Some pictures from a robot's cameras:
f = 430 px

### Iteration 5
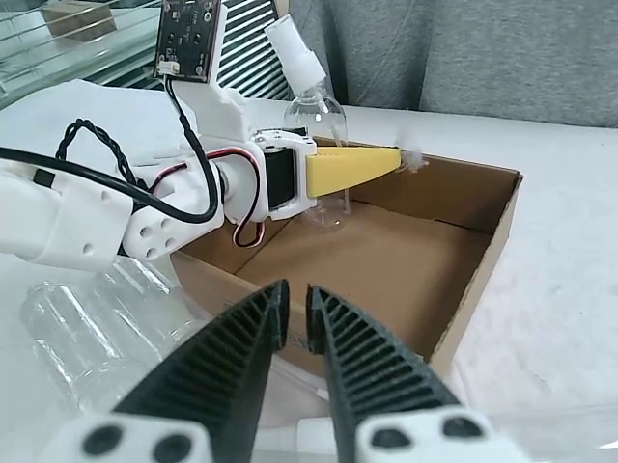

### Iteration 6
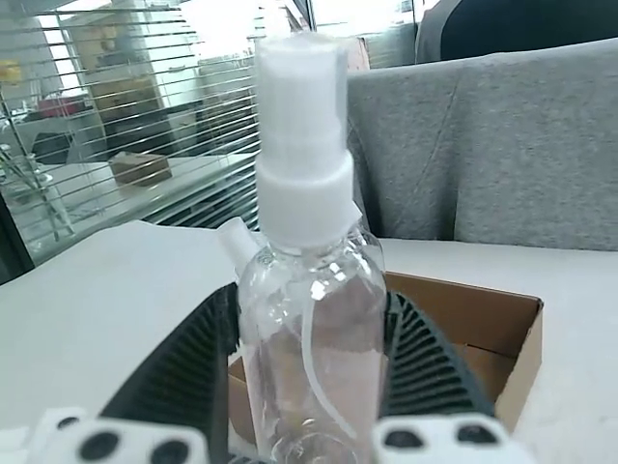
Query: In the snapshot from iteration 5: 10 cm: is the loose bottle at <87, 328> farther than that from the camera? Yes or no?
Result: yes
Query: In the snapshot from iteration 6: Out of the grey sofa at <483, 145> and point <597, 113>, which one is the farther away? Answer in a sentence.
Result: It's the grey sofa at <483, 145>.
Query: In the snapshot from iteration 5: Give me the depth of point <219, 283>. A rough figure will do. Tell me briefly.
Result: Looks like 23 cm.
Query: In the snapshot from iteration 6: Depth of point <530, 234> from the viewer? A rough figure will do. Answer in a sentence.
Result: It's about 51 cm away.
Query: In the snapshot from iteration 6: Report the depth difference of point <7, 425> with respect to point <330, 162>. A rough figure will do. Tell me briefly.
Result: Approximately 27 cm.
